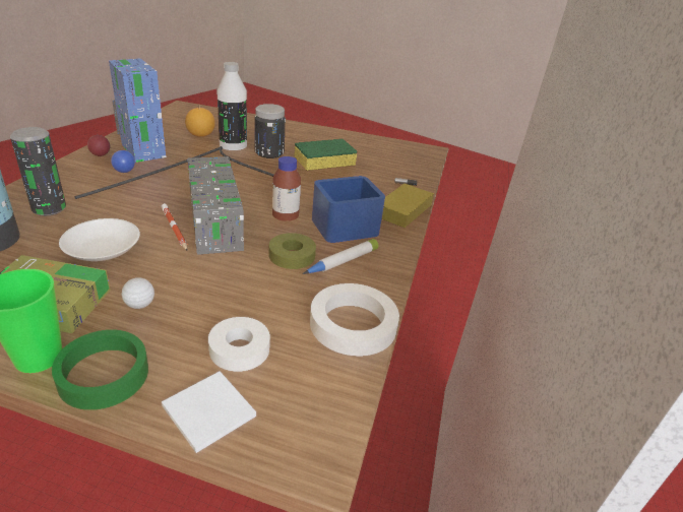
Q1. Camera-to-bowl at pixel [99, 239] range (metres)?
A1. 0.741 m from the camera.

Q2. Determine the additional camera distance of the spot at pixel [427, 373] over the sponge at pixel [325, 153]. (Unit: metres)
A2. by 0.656 m

Q3. Measure the straight-line distance from the sponge at pixel [325, 153] to the bowl at pixel [99, 239]. (Unit: metres)
A3. Approximately 0.477 m.

Q4. Depth of the spot at pixel [201, 141] from the viewer (metres)?
A4. I'd estimate 1.103 m.

Q5. Camera distance of the spot at pixel [202, 205] (metres)?
A5. It's roughly 0.711 m from the lens.

Q6. Estimate depth: the spot at pixel [627, 262]. (Unit: metres)
A6. It's about 0.384 m away.

